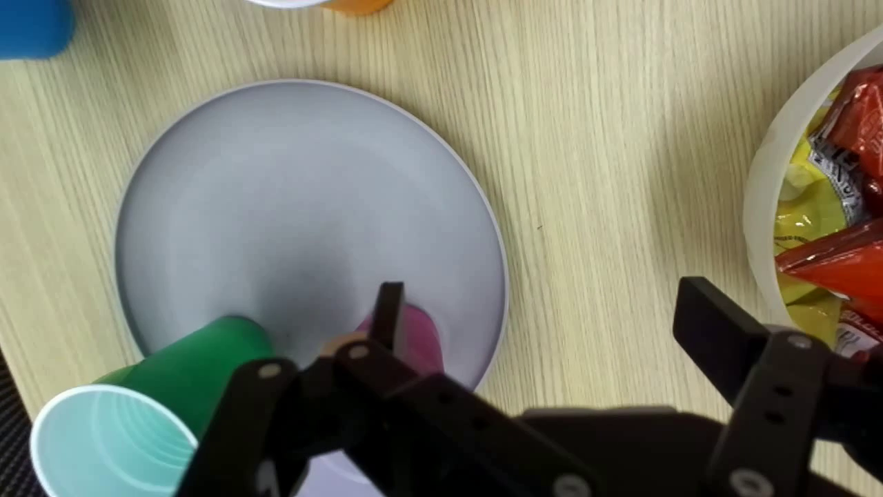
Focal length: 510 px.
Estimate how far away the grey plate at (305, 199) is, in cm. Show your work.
True size ≈ 25.1 cm
Edges: (121, 206), (502, 245)
Apparent size = √((502 - 121)² + (245 - 206)²) = 383 px
Distance from the camera = focal length × true size / apparent size = 510 × 25.1 / 383 = 33.4 cm
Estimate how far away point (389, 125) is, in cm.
31.3
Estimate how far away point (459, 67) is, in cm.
30.7
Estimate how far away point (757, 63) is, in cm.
29.5
